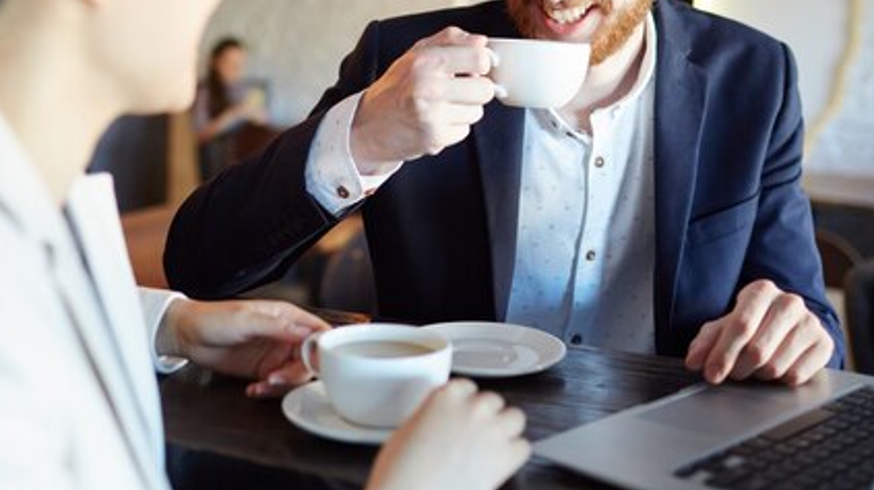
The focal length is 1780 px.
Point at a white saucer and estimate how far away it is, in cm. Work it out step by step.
Pixel: (501, 348)
Edges: (426, 327), (565, 354)
Apparent size = √((565 − 426)² + (354 − 327)²) = 142 px
Actual size ≈ 12.3 cm
Depth = focal length × actual size / apparent size = 1780 × 12.3 / 142 = 154.2 cm
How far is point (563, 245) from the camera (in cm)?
192.5
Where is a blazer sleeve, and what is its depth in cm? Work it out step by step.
Pixel: (792, 216)
Edges: (784, 46), (829, 364)
Apparent size = √((829 − 784)² + (364 − 46)²) = 321 px
Actual size ≈ 34.5 cm
Depth = focal length × actual size / apparent size = 1780 × 34.5 / 321 = 191.3 cm
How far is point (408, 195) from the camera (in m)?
1.954
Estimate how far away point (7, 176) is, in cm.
120.2
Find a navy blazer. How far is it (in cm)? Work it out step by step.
Pixel: (482, 172)
Edges: (172, 228), (798, 166)
Apparent size = √((798 − 172)² + (228 − 166)²) = 629 px
Actual size ≈ 67.6 cm
Depth = focal length × actual size / apparent size = 1780 × 67.6 / 629 = 191.3 cm
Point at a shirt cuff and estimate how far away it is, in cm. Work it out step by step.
Pixel: (337, 162)
Edges: (337, 104), (339, 213)
Apparent size = √((339 − 337)² + (213 − 104)²) = 109 px
Actual size ≈ 10.7 cm
Depth = focal length × actual size / apparent size = 1780 × 10.7 / 109 = 174.7 cm
